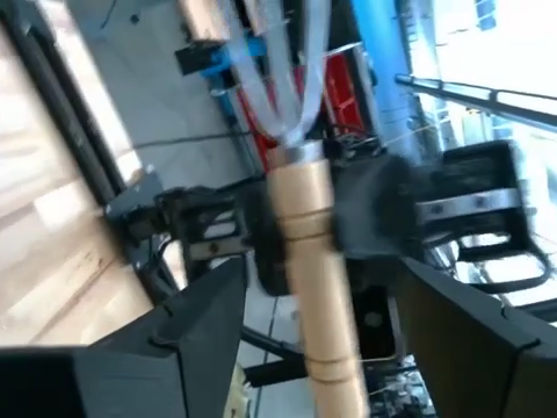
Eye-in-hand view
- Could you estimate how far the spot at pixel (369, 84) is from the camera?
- The depth at the spot at pixel (369, 84) is 448 centimeters.
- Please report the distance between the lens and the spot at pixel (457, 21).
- From where the picture was taken, the spot at pixel (457, 21) is about 380 centimeters away.
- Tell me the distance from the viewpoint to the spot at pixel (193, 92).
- The spot at pixel (193, 92) is at a depth of 380 centimeters.
